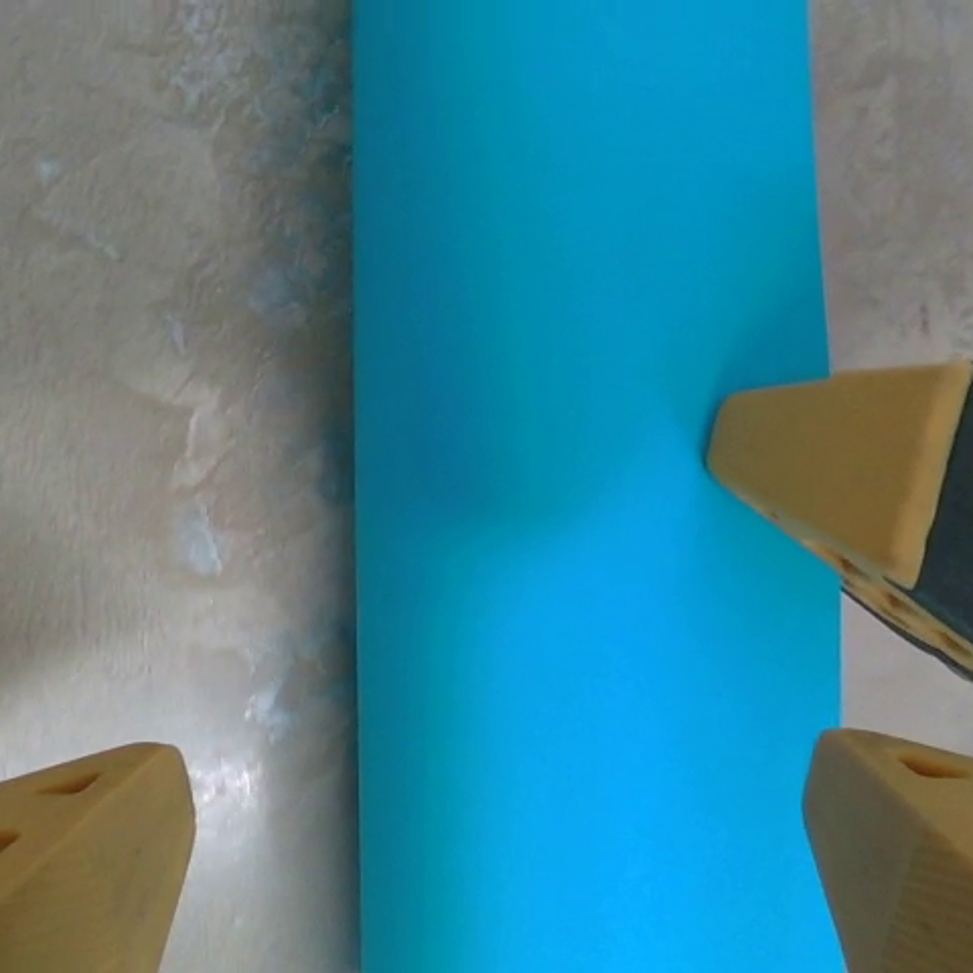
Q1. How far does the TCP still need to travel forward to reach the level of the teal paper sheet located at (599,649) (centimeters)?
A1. 3.6cm

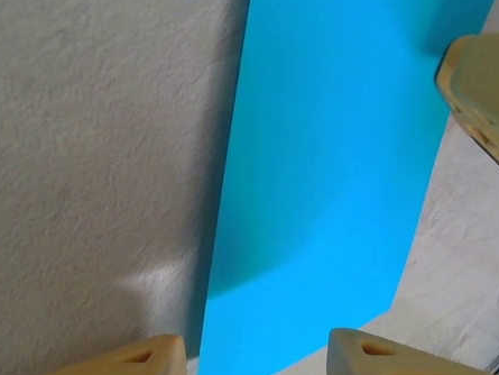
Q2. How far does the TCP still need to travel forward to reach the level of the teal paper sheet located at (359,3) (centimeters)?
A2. 3.7cm

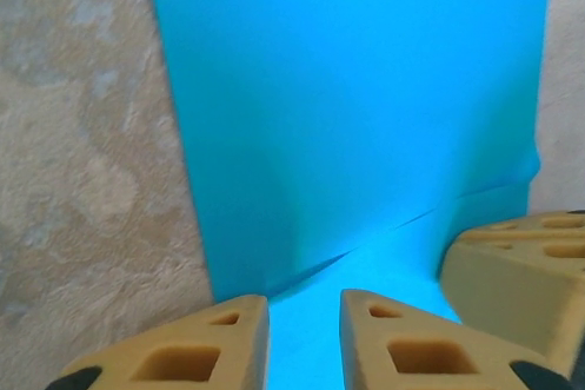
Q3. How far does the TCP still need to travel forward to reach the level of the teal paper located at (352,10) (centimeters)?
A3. 2.2cm

